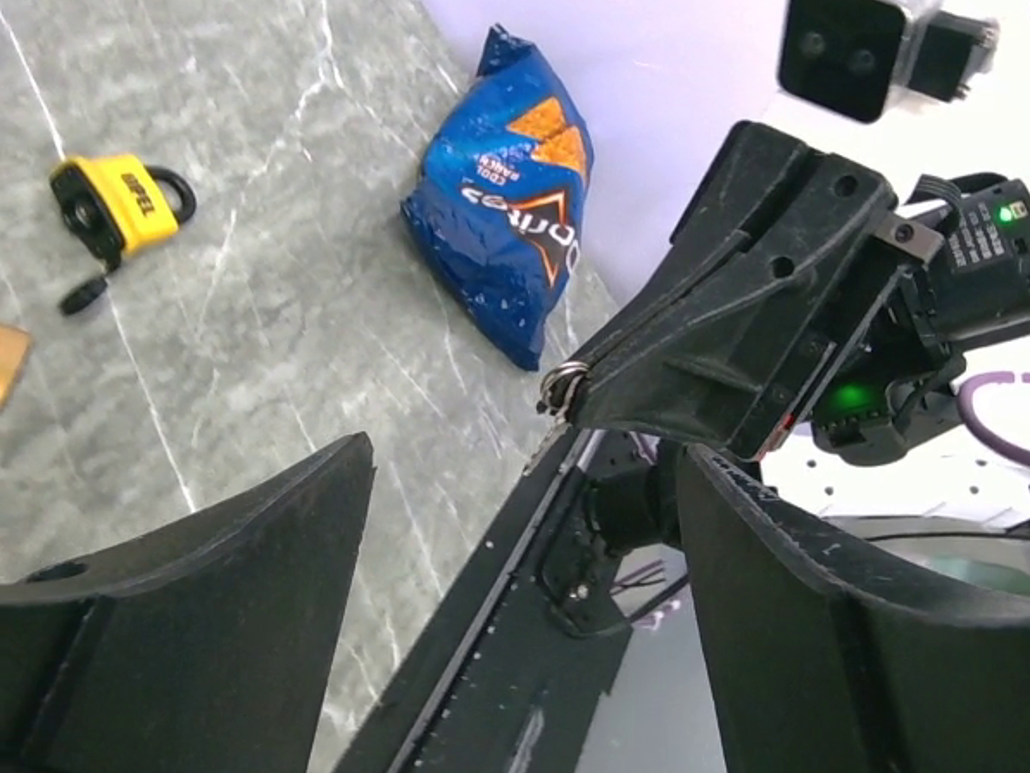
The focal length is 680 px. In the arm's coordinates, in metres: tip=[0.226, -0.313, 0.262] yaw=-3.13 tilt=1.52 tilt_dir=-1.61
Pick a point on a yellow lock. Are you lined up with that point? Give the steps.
Yellow lock: pixel (113, 201)
Spot straight below the gripper: (108, 632)
Error right in the image ≈ -0.078 m
Error up in the image ≈ 0.178 m
Image right, in the arm's axes = (cos(yaw), sin(yaw)) = (cos(-3.13), sin(-3.13)) = (-1.000, -0.012)
Image up, in the arm's axes = (-sin(yaw), cos(yaw)) = (0.012, -1.000)
Move = error right · image right + error up · image up = -0.078 · (-1.000, -0.012) + 0.178 · (0.012, -1.000) = (0.080, -0.177) m
Goal = tip + move = (0.226, -0.313) + (0.080, -0.177) = (0.306, -0.490) m
Distance to move = √(0.080² + (-0.177)²) = 0.194 m
Lined up (within 0.02 m)? 0.194 ≥ 0.02, so no
